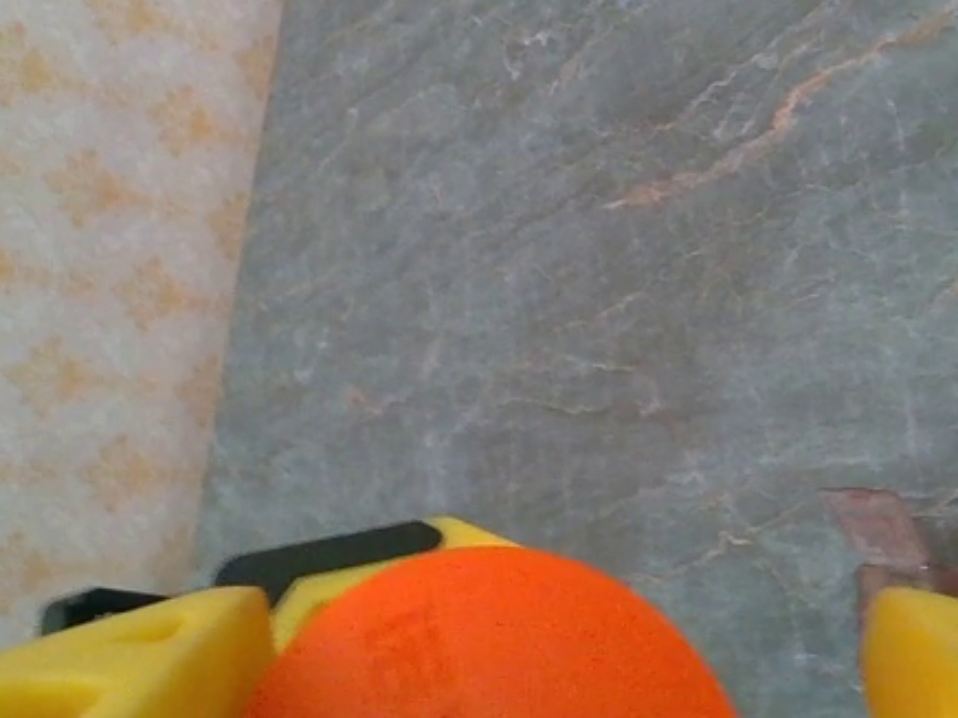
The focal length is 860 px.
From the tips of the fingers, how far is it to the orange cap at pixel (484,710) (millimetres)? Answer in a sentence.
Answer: Right now, the orange cap at pixel (484,710) is 16 mm from the gripper tips.
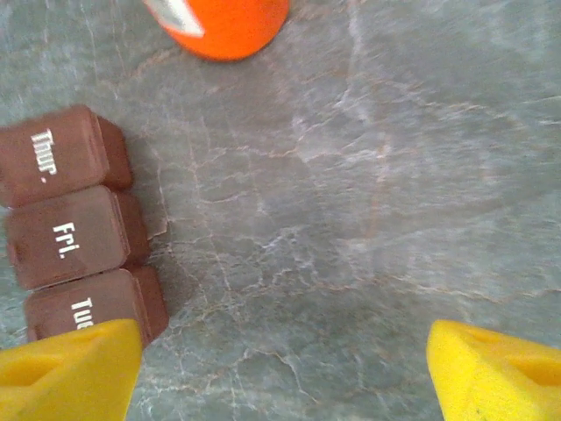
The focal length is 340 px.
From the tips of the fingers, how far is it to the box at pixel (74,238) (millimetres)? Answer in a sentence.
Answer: Right now, the box at pixel (74,238) is 77 mm from the gripper tips.
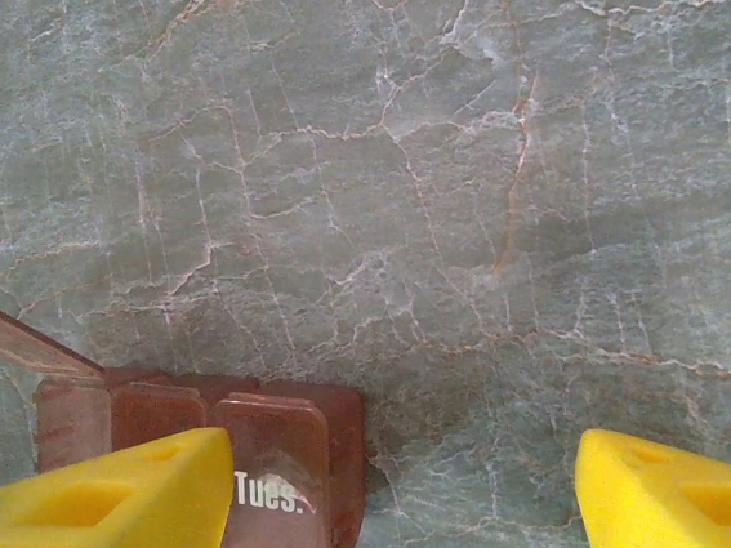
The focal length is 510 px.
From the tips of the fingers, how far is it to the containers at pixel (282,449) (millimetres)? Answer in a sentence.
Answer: Right now, the containers at pixel (282,449) is 26 mm from the gripper tips.
